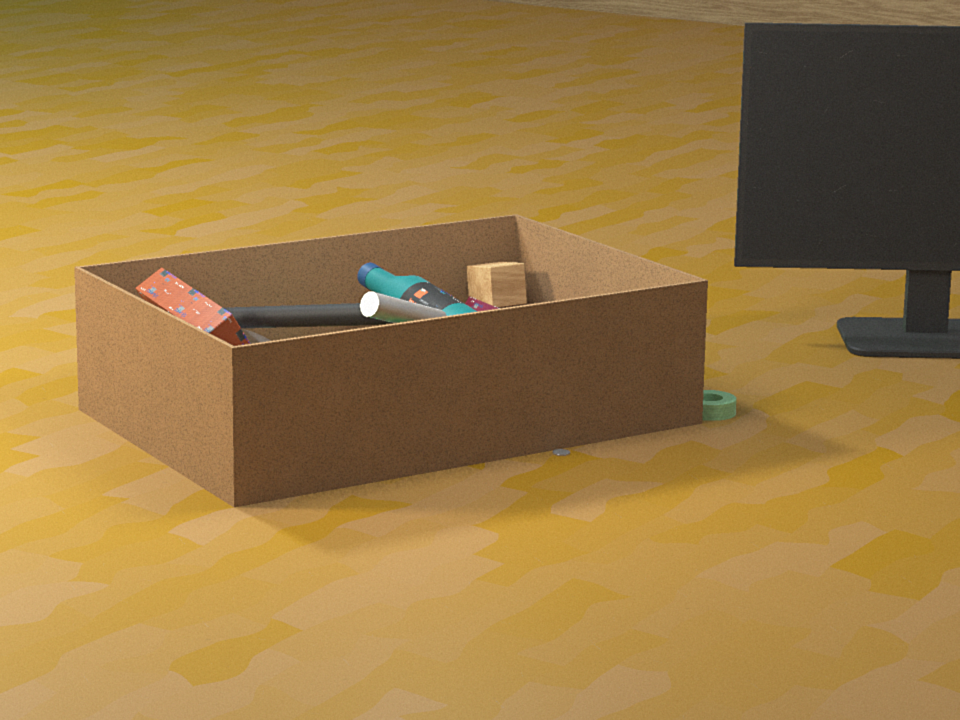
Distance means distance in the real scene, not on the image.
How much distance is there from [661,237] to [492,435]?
3.797 ft

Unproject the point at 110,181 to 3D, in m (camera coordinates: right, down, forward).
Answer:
(-0.617, -0.298, 4.141)

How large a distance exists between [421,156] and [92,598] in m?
2.196

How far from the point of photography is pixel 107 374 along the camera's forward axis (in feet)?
9.133

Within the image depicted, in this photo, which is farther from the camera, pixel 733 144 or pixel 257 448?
pixel 733 144

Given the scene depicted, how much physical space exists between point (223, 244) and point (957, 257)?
1.123 meters

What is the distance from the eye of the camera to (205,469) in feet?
8.506

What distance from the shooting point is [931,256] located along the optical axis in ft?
10.458

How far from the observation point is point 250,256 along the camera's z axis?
2939mm

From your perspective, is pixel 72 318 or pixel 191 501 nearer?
pixel 191 501

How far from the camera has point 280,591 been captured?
7.599 ft

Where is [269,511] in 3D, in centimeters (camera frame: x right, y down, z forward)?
(-21.5, 15.5, 253.5)

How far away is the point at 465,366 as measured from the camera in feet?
8.720

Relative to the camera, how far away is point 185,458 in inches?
103.63

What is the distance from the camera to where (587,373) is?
2748 millimetres

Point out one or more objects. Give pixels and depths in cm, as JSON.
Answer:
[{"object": "cube", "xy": [497, 283], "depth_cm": 304.5}]

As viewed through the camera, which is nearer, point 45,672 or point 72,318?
point 45,672

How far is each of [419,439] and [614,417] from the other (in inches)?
10.04
